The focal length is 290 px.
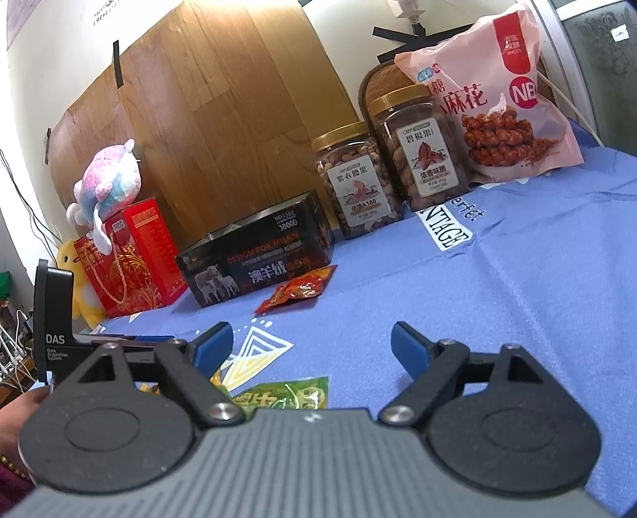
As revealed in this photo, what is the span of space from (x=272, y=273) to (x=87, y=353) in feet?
0.808

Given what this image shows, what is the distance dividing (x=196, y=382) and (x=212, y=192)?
1.723 ft

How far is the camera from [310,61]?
422mm

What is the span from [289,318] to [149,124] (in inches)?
19.87

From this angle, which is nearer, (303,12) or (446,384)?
(446,384)

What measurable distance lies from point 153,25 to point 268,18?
0.854ft

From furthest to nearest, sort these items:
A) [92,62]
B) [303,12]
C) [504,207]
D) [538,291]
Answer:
[92,62]
[303,12]
[504,207]
[538,291]

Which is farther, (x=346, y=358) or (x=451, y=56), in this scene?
(x=451, y=56)

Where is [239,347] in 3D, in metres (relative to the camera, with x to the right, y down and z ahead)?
(-0.065, 0.084, 0.258)

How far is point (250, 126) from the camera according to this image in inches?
18.94

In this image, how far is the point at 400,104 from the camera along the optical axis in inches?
13.72

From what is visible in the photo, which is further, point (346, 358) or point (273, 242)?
point (273, 242)

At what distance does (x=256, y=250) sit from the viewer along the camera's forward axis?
1.198 ft

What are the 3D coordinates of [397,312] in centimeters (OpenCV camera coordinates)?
(6.3, 4.1, 20.7)

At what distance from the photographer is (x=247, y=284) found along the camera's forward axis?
0.383m

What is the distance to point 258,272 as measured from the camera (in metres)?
0.375

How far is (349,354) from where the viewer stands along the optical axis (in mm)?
190

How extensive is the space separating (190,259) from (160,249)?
180mm

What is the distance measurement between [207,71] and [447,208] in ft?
1.510

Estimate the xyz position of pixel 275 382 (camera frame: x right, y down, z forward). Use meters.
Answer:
(-0.023, 0.084, 0.182)

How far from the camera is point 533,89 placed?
246 mm

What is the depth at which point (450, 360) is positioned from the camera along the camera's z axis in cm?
8.0

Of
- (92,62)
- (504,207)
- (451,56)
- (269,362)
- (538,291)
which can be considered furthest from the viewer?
(92,62)
